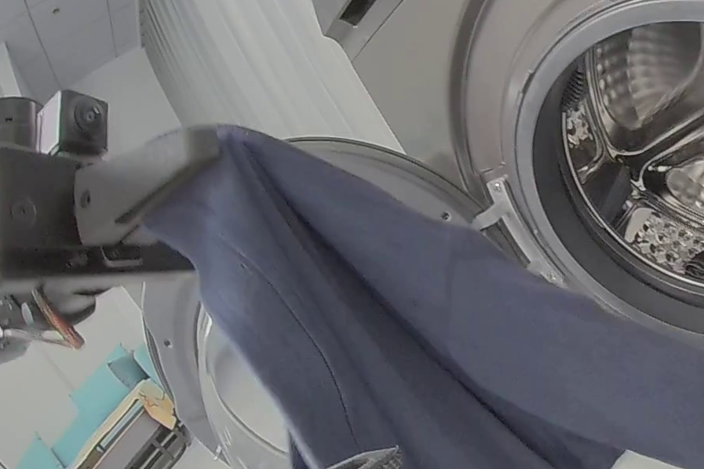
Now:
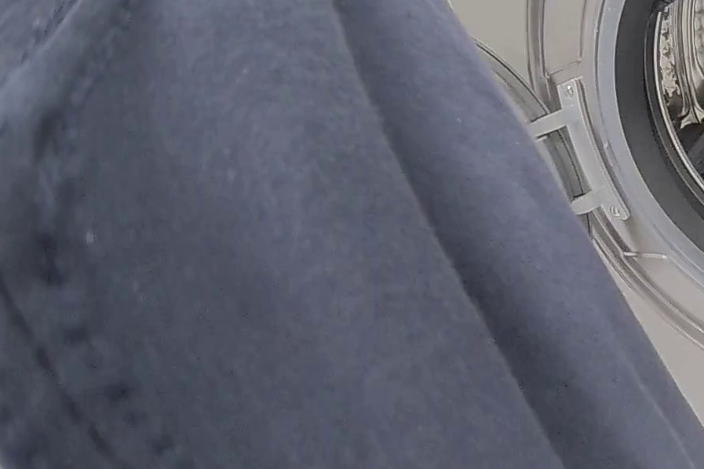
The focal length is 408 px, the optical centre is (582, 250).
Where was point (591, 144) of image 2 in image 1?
[523, 228]
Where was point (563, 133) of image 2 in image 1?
[499, 224]
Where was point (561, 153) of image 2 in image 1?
[500, 238]
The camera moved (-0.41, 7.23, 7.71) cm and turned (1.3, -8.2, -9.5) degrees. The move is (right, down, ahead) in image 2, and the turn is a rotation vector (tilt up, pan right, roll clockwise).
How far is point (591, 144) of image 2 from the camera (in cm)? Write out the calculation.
Match in image 1: (523, 228)
Lens distortion: small
Without the rotation = (523, 228) rotated by (-1.3, 8.2, 9.5) degrees = (585, 233)
Parallax in y = 233 - 144 = 89 px
Pixels from centre = 233 - 250 = -17 px
Depth = (focal length * move down - pixels from centre * move ahead) / parallax = (408 * 7.23 - (-17) * 7.71) / 89 = (2949.84 - (-131.07)) / 89 = 3080.91 / 89 = 34.6 cm
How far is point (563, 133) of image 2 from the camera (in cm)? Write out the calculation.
Match in image 1: (499, 224)
Lens distortion: small
Without the rotation = (499, 224) rotated by (-1.3, 8.2, 9.5) degrees = (563, 225)
Parallax in y = 225 - 133 = 92 px
Pixels from centre = 225 - 250 = -25 px
Depth = (focal length * move down - pixels from centre * move ahead) / parallax = (408 * 7.23 - (-25) * 7.71) / 92 = (2949.84 - (-192.75)) / 92 = 3142.59 / 92 = 34.2 cm
